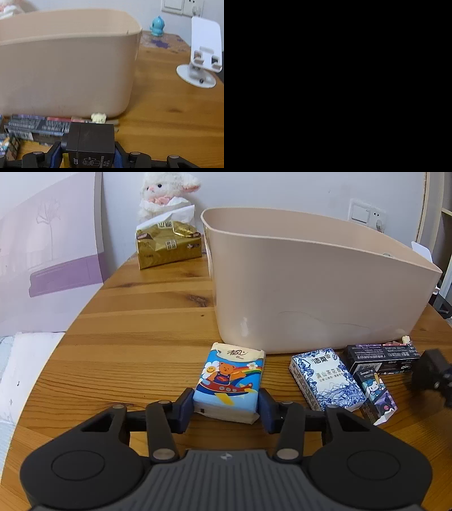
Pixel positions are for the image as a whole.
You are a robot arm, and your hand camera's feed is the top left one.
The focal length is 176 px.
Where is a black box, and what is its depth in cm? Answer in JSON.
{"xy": [90, 147], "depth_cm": 11.8}
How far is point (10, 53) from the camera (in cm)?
16.2
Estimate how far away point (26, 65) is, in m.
0.171
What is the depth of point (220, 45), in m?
0.244
